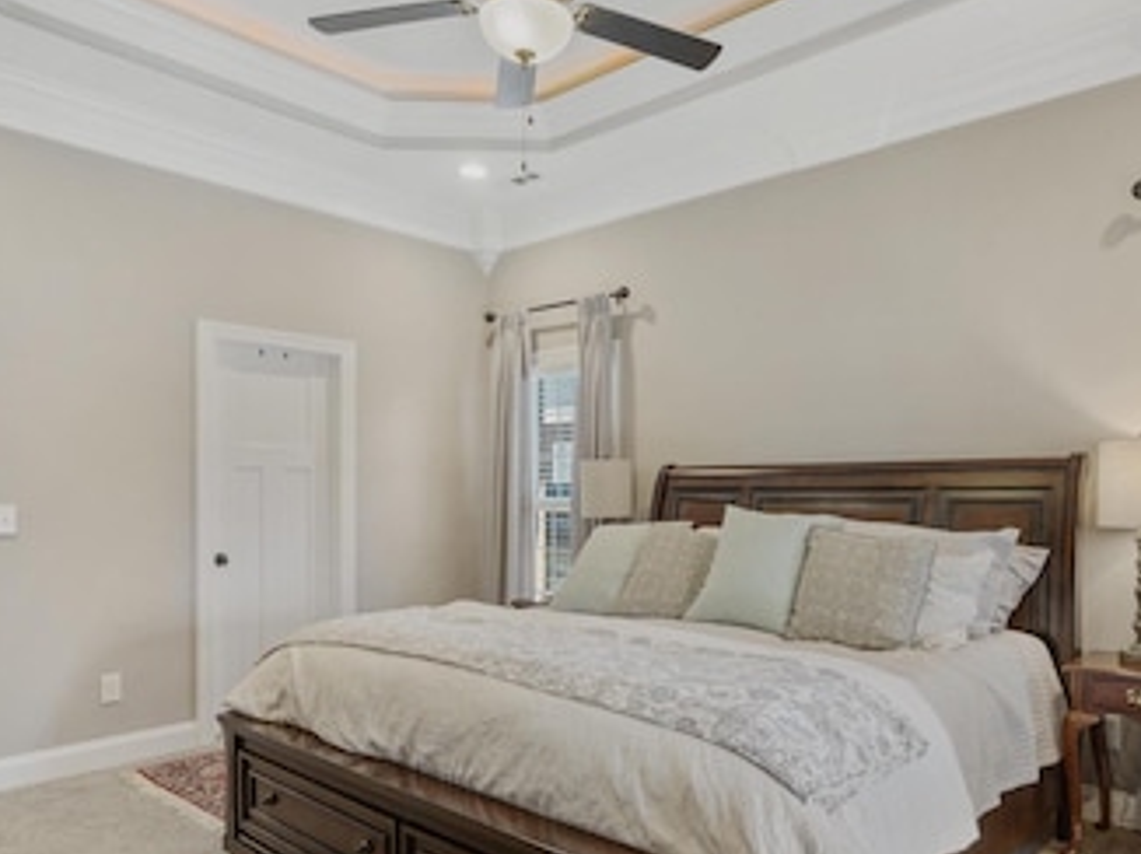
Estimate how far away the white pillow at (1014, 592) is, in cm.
348.0
